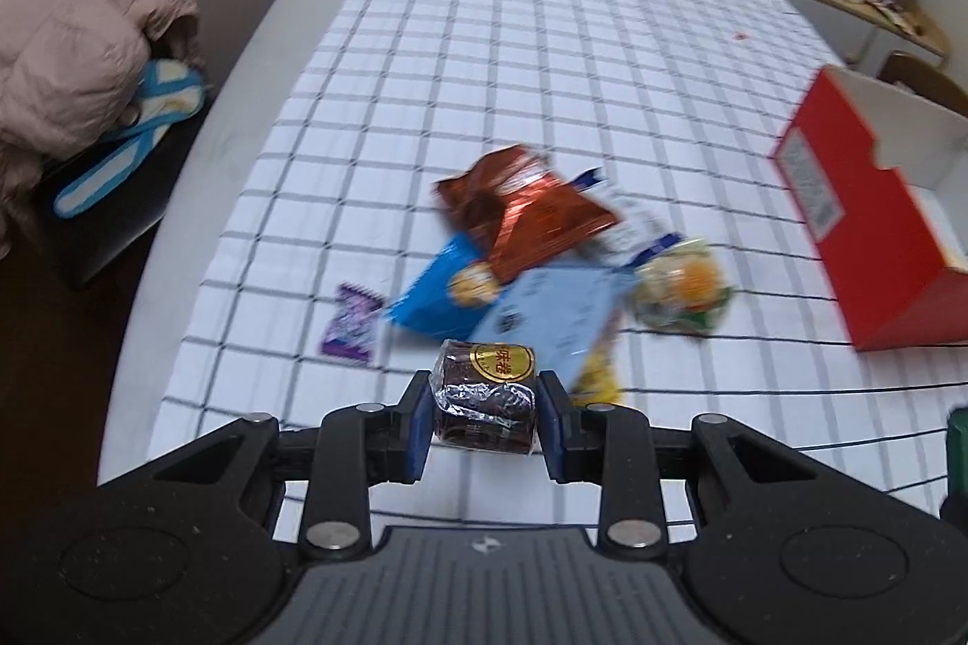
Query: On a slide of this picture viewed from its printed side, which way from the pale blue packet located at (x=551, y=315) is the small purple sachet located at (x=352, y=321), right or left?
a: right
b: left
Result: b
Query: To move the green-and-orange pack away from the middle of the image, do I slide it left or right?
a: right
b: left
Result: a
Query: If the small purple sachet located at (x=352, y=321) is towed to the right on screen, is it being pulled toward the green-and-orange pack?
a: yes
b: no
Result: a
